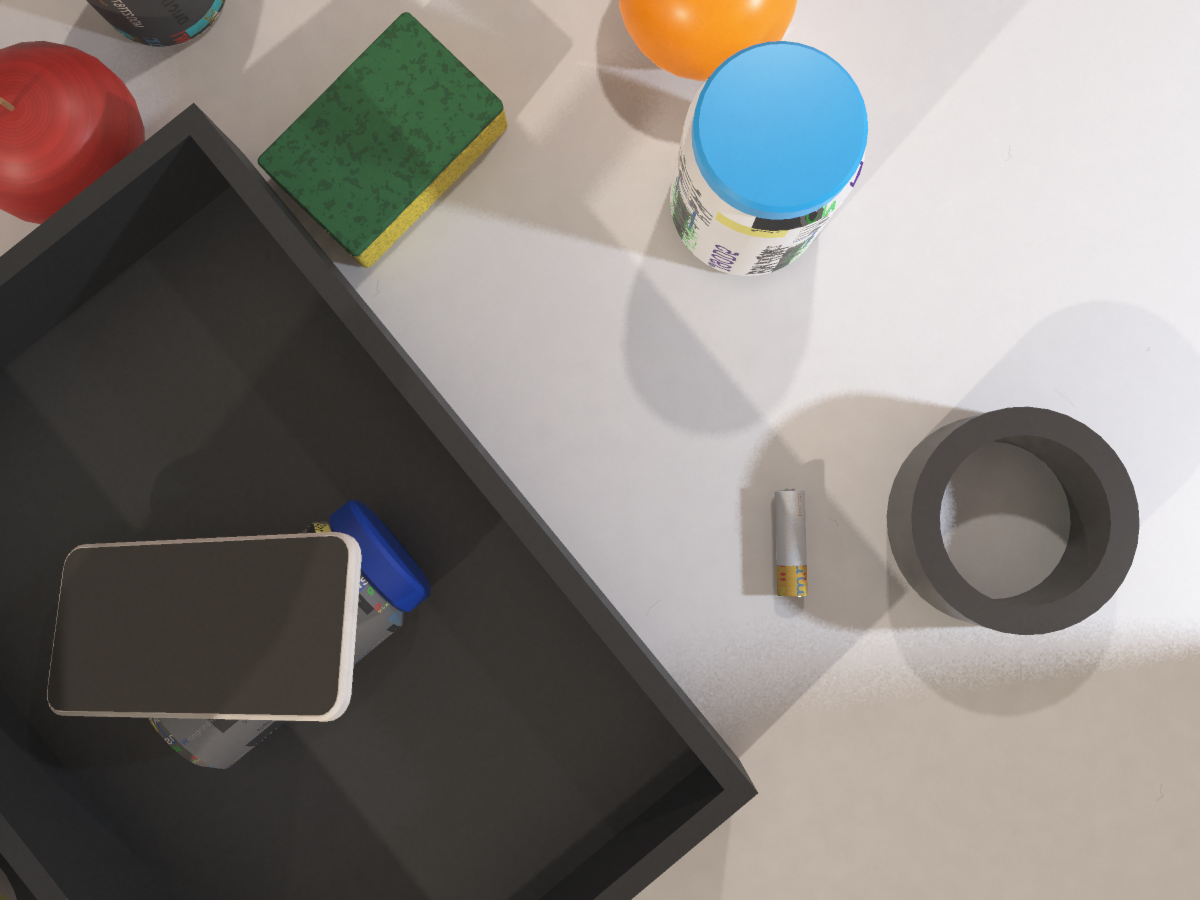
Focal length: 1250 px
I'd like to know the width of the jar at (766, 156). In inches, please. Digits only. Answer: 3
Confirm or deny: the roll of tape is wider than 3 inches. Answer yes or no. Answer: yes
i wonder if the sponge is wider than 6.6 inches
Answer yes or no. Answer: no
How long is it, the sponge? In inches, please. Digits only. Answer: 4
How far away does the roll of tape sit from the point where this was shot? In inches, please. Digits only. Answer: 23
